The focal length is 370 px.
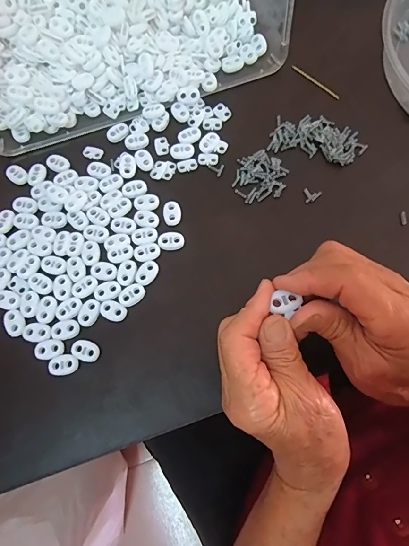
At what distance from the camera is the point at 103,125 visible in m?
0.357

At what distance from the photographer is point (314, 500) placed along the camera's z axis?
224 millimetres

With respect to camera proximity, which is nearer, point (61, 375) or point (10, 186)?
point (61, 375)

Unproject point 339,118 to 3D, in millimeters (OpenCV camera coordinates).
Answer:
(131, -150, 356)

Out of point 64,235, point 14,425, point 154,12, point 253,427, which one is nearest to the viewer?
point 253,427

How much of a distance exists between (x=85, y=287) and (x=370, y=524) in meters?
0.270

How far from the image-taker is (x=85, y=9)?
0.350m

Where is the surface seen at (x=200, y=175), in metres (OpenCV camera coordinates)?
(-0.004, -0.090, 0.340)

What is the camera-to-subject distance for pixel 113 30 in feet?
1.144

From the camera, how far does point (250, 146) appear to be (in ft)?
1.142

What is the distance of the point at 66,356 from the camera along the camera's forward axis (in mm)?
289

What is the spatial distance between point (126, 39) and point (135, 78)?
38mm

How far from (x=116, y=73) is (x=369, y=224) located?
27.5 centimetres

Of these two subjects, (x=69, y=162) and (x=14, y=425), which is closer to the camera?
(x=14, y=425)

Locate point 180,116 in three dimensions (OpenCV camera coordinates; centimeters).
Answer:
(-2.4, -15.2, 35.7)

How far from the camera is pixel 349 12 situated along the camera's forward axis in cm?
39.4

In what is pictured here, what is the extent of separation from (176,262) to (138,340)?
0.237ft

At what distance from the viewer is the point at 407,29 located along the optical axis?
0.380 m

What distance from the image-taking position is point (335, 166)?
1.111ft

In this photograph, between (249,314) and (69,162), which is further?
(69,162)

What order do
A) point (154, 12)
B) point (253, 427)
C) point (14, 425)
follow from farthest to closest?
point (154, 12), point (14, 425), point (253, 427)

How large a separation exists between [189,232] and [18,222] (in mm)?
153

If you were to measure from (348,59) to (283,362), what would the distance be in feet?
1.047
